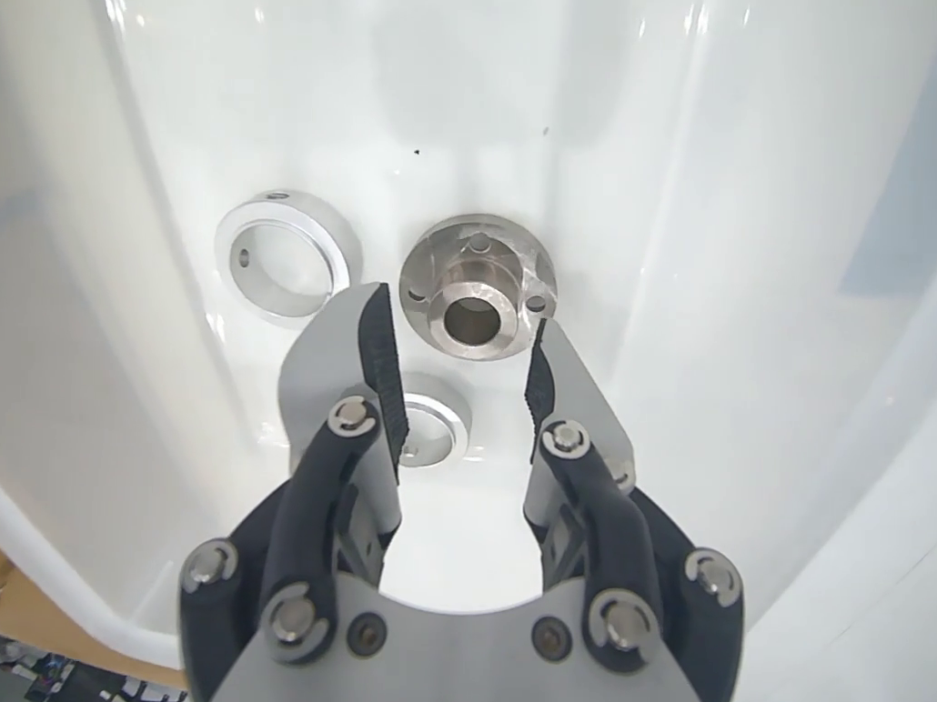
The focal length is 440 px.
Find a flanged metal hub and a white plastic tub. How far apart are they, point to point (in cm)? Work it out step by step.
Flanged metal hub: at (476, 281), depth ≈ 13.5 cm
White plastic tub: at (799, 165), depth ≈ 12.6 cm
Difference across the image ≈ 10.3 cm
Depth difference = 13.5 - 12.6 = 0.9 cm
Total distance = √(difference across the image² + depth difference²) = √(10.3² + 0.9²) = 10.3 cm
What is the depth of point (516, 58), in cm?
12.0
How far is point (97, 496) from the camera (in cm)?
17.8
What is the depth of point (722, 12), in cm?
10.9
